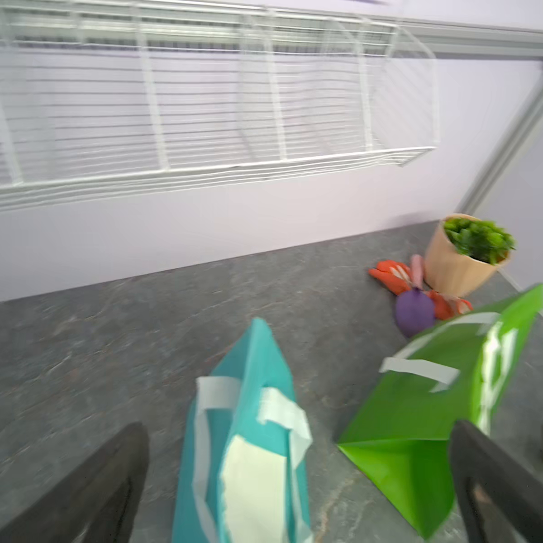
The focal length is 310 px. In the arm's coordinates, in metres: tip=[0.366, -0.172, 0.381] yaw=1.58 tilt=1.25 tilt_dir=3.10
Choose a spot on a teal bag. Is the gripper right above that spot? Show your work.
Teal bag: pixel (243, 483)
Going straight down, the gripper lands at: (250, 528)
Error right in the image: about -0.010 m
Error up in the image: about 0.024 m
Image right, in the arm's axes = (cos(yaw), sin(yaw)) = (cos(1.58), sin(1.58)) = (-0.009, 1.000)
Image up, in the arm's axes = (-sin(yaw), cos(yaw)) = (-1.000, -0.009)
Move = error right * image right + error up * image up = -0.010 * (-0.009, 1.000) + 0.024 * (-1.000, -0.009) = (-0.024, -0.010) m
Goal = tip + move = (0.366, -0.172) + (-0.024, -0.010) = (0.342, -0.182) m
Length of the move = sqrt((-0.024)^2 + (-0.010)^2) = 0.026 m
Lined up (within 0.02 m)? 0.026 >= 0.02, so no
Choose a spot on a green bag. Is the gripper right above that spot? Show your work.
Green bag: pixel (445, 378)
Going straight down, the gripper lands at: (250, 528)
Error right in the image: about 0.189 m
Error up in the image: about 0.113 m
Image right, in the arm's axes = (cos(yaw), sin(yaw)) = (cos(1.58), sin(1.58)) = (-0.009, 1.000)
Image up, in the arm's axes = (-sin(yaw), cos(yaw)) = (-1.000, -0.009)
Move = error right * image right + error up * image up = 0.189 * (-0.009, 1.000) + 0.113 * (-1.000, -0.009) = (-0.115, 0.188) m
Goal = tip + move = (0.366, -0.172) + (-0.115, 0.188) = (0.251, 0.016) m
Length of the move = sqrt((-0.115)^2 + 0.188^2) = 0.220 m
Lined up (within 0.02 m)? 0.220 >= 0.02, so no
